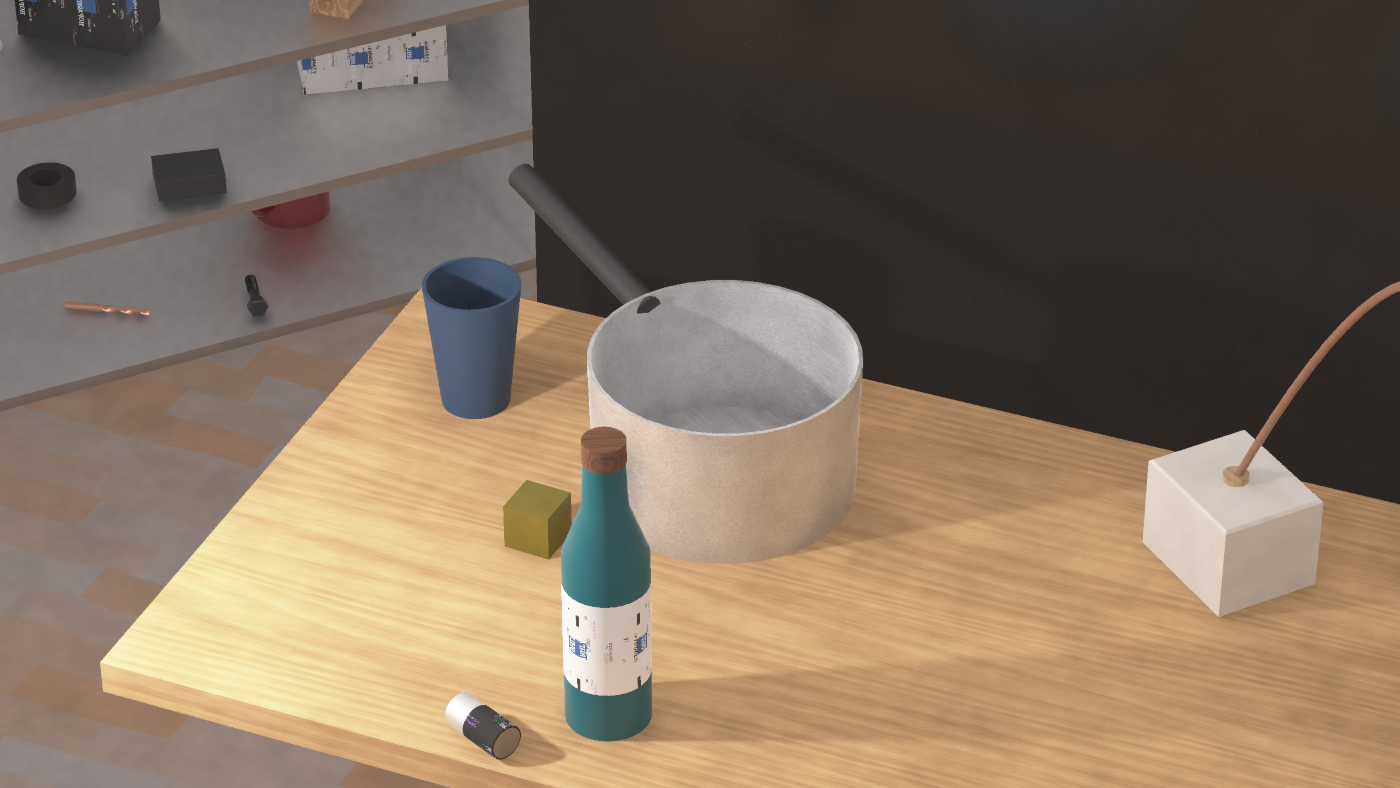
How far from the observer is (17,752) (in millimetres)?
3811

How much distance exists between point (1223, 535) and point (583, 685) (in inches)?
18.27

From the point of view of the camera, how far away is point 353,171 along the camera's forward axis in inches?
169.39

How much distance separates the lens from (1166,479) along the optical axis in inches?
116.99

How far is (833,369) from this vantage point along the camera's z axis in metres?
3.095

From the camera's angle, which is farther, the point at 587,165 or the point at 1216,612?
the point at 587,165

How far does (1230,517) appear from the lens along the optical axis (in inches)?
115.33

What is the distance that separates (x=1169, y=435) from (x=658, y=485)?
1.905ft

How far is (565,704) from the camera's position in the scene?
9.383 feet

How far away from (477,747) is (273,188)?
5.012 ft

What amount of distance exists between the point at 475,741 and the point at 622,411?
280 mm

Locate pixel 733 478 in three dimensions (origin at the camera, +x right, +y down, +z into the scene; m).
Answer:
(0.024, 0.060, 2.967)

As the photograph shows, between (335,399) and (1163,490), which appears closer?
(1163,490)

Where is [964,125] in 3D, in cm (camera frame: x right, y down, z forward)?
(20.9, -21.3, 331.1)

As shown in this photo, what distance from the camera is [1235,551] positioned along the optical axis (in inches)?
115.34

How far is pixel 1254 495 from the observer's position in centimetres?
295.1

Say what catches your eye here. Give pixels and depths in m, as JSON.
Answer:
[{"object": "bottle", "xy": [606, 600], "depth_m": 2.780}, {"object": "battery", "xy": [482, 725], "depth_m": 2.827}]
